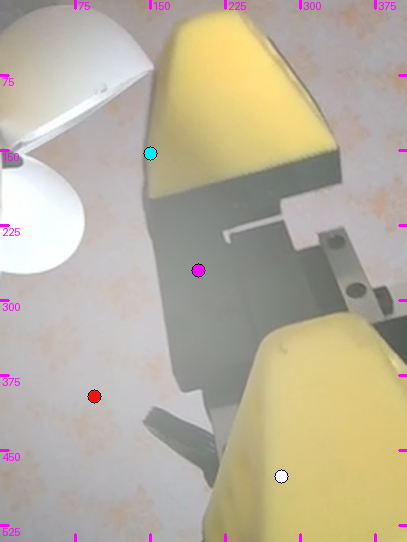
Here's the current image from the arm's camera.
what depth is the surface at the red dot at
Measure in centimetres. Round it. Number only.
72
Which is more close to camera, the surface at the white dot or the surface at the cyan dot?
surface at the white dot
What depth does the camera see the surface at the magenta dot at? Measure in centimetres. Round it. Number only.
21
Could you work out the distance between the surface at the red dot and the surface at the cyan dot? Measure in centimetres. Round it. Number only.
55
